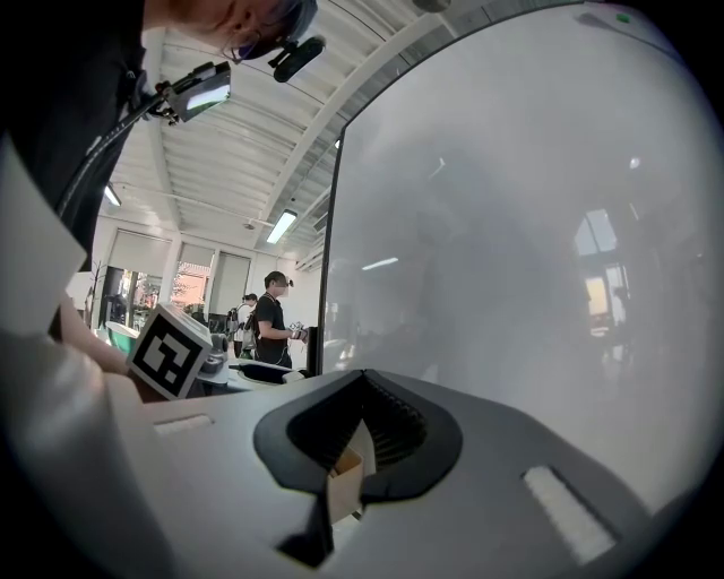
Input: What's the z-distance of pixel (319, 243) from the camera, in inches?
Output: 135.9 in
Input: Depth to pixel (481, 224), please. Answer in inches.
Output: 4.9 in
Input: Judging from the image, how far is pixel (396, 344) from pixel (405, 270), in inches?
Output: 3.1 in
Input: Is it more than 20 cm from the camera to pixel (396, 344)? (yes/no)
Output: no
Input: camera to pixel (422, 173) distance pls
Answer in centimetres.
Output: 17.8 cm
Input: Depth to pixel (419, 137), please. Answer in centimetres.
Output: 18.8 cm
